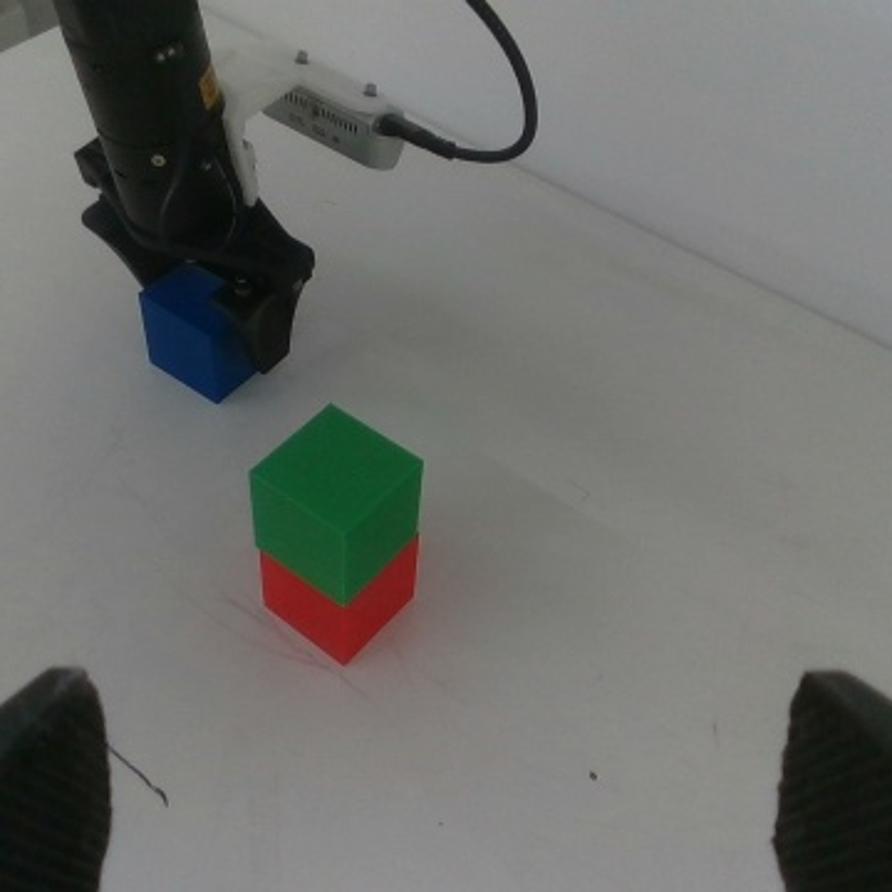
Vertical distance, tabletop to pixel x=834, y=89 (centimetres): 13.2
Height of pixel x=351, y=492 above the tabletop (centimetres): 9.9
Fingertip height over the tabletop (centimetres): 33.3
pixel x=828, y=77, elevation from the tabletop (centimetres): 13.7
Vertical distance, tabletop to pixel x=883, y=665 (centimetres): 0.0
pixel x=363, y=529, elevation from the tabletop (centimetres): 9.1
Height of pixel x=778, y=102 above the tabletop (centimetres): 11.3
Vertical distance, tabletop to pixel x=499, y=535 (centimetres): 0.0
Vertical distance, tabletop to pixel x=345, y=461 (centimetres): 9.9
